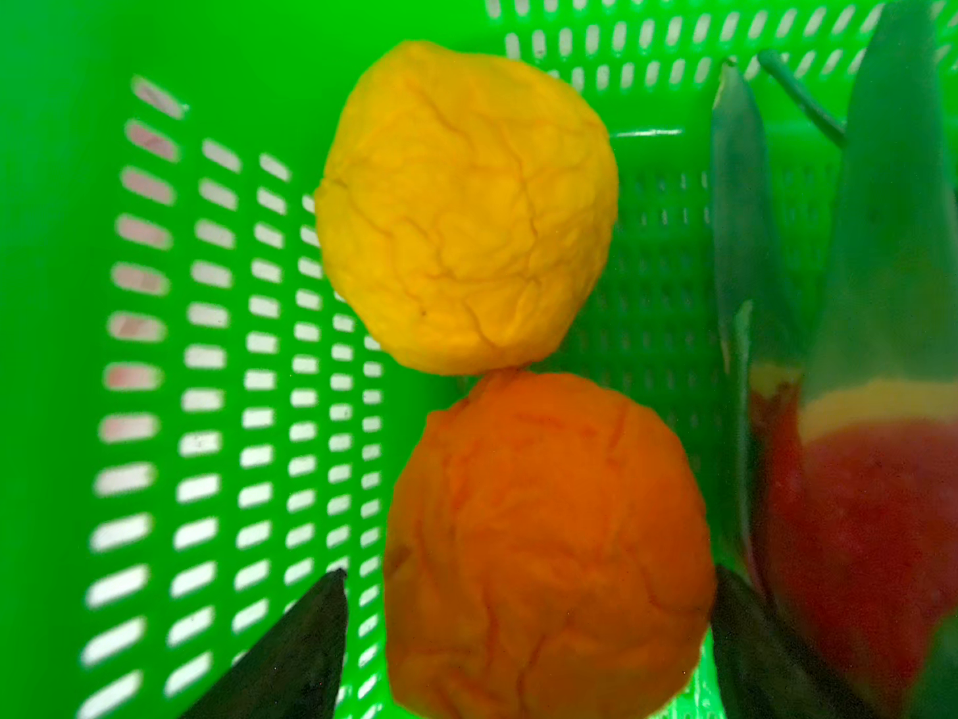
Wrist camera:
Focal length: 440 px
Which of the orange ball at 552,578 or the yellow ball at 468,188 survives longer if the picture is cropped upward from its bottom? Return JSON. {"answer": "the yellow ball"}
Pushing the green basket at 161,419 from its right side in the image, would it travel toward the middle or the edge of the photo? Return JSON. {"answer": "the edge"}
